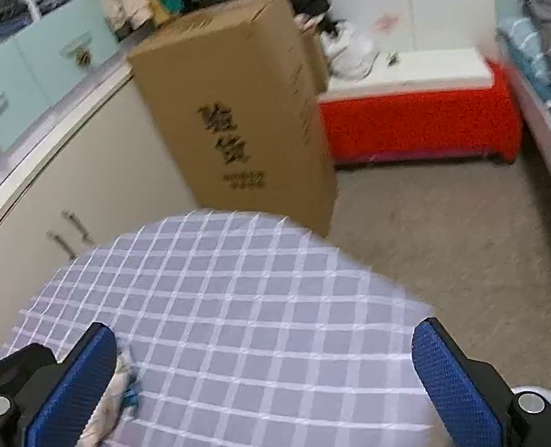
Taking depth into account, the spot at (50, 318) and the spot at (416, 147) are 1.36 m apart.
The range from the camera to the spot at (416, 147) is 1.44 m.
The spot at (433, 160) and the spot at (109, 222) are 1.28 m apart.
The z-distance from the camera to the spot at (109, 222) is 1.03 m.
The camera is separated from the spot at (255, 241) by 0.50 m.
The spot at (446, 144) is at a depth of 1.39 m.
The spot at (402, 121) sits 1.37 m from the camera.
